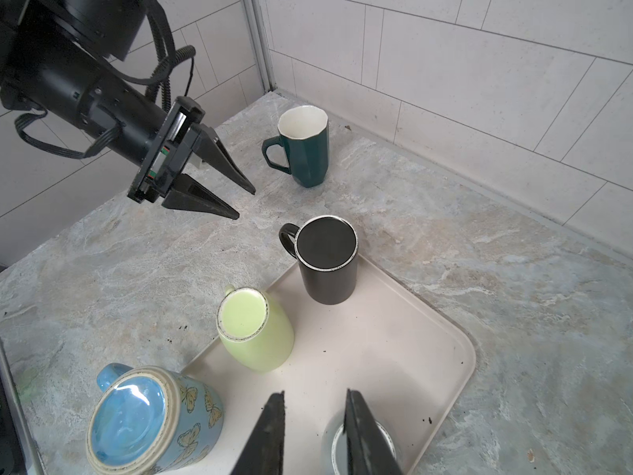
Prompt: In terms of depth, which comes first from the camera: the spot at (69, 194) or the spot at (151, 442)?
Response: the spot at (151, 442)

Prompt: How far does the spot at (560, 94) lie from the point of view of this shot, in inches?
Response: 14.5 inches

Prompt: closer one? the spot at (445, 43) / the spot at (508, 364)
Response: the spot at (508, 364)

Prompt: What is the depth value of the spot at (196, 136), in inches?
Response: 9.9 inches

Prompt: I'm wondering how far the spot at (69, 194) is from the spot at (560, 94). (Unit: inches)
Response: 34.2 inches

